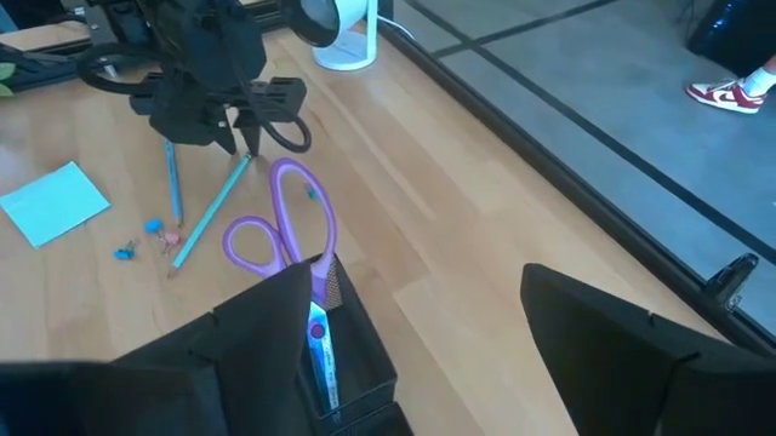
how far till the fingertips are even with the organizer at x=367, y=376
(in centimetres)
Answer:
11.5 centimetres
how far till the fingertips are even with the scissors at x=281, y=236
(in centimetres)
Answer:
14.6 centimetres
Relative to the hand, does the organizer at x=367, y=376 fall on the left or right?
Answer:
left
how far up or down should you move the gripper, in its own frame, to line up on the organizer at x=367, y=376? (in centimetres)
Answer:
down by 13.8 centimetres
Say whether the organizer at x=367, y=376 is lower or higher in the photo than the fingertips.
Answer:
lower
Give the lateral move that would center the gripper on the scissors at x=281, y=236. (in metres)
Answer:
left by 0.082 metres
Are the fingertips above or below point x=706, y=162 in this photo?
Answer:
below
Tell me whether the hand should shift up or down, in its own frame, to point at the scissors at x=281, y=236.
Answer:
down
